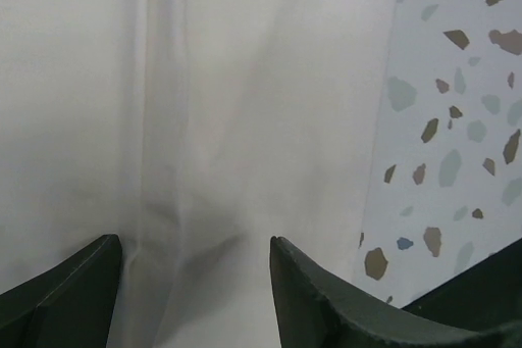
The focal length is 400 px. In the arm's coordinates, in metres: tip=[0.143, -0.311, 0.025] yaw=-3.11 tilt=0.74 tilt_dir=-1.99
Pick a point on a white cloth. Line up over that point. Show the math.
White cloth: pixel (175, 99)
Going straight down, the gripper lands at: (182, 233)
Offset right in the picture ≈ -0.002 m
Offset up in the picture ≈ 0.053 m
Picture right, in the arm's axes = (cos(yaw), sin(yaw)) = (cos(-3.11), sin(-3.11)) = (-1.000, -0.032)
Picture up, in the arm's axes = (-sin(yaw), cos(yaw)) = (0.032, -1.000)
Move = offset right × picture right + offset up × picture up = -0.002 × (-1.000, -0.032) + 0.053 × (0.032, -1.000) = (0.004, -0.053) m
New position = tip + move = (0.143, -0.311) + (0.004, -0.053) = (0.147, -0.364) m
Distance to move = √(0.004² + (-0.053)²) = 0.053 m
Lined up before moving (within 0.02 m)? 0.053 ≥ 0.02, so no
